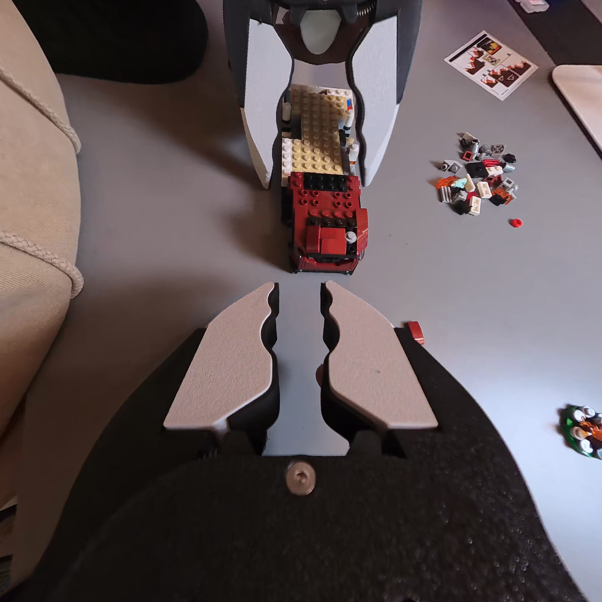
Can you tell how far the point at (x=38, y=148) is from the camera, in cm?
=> 15.1 cm
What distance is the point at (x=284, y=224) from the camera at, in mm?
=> 200 mm
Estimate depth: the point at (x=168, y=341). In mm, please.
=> 165 mm
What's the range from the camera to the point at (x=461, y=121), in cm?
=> 26.4 cm
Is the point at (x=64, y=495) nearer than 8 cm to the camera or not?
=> No
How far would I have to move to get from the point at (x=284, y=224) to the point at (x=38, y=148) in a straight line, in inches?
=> 6.1 in
